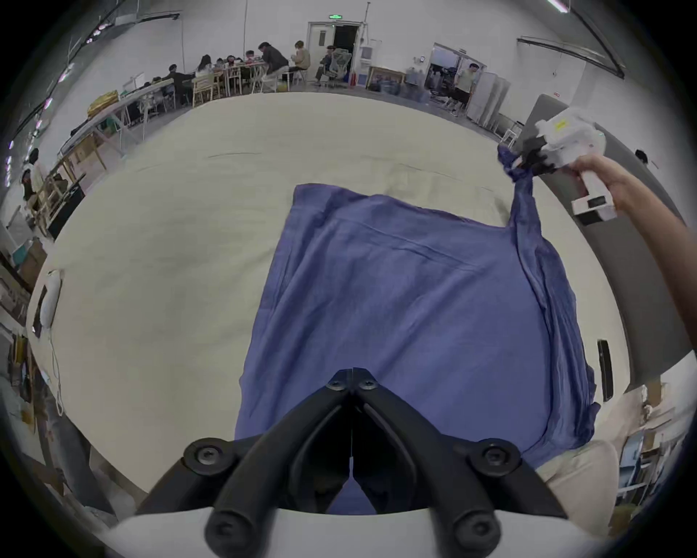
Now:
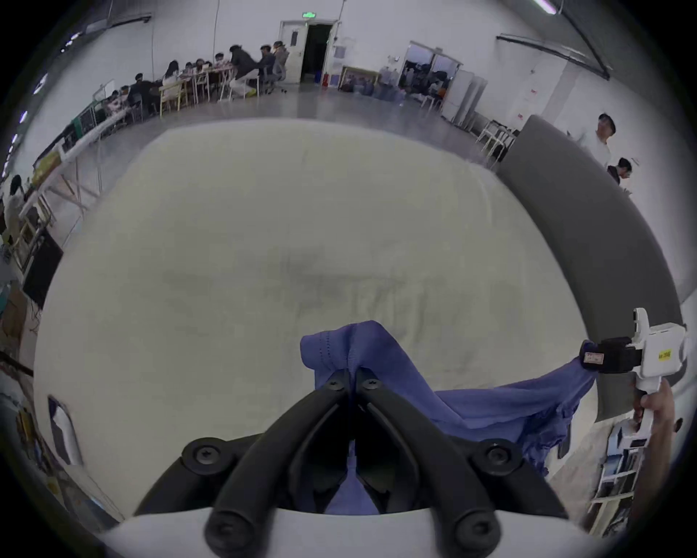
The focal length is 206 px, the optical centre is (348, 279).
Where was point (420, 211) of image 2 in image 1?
[435, 144]
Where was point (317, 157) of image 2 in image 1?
[346, 110]
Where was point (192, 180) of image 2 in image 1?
[238, 118]
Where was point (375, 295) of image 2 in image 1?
[394, 171]
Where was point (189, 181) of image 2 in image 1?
[235, 119]
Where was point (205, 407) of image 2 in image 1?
[213, 226]
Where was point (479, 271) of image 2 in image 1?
[493, 188]
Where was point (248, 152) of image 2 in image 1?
[287, 106]
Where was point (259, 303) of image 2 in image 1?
[290, 164]
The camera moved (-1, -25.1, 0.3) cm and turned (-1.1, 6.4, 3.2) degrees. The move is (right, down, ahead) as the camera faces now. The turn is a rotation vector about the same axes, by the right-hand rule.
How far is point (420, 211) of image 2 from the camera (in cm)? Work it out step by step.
Same point in image 1: (435, 144)
Lens distortion: too large to triangulate
Estimated depth ≈ 52.8 cm
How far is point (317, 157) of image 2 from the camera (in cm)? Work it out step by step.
Same point in image 1: (346, 110)
Lens distortion: too large to triangulate
Estimated depth ≈ 58.3 cm
